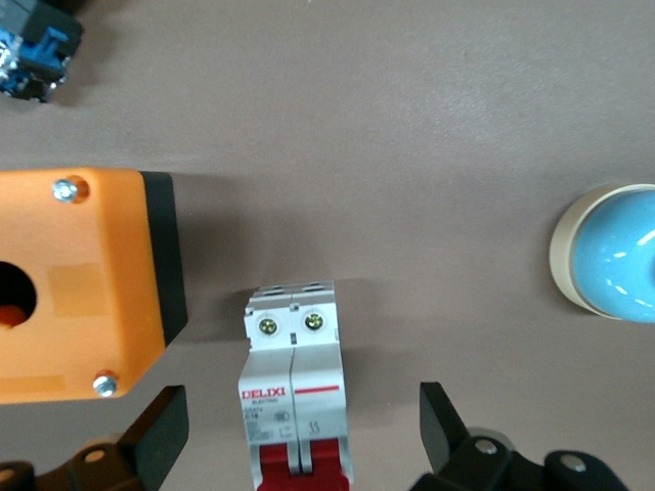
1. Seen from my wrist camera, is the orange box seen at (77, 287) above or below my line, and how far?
up 5.1 cm
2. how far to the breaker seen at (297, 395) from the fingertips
~3.3 cm
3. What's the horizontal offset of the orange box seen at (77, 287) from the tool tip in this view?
left 7.0 cm
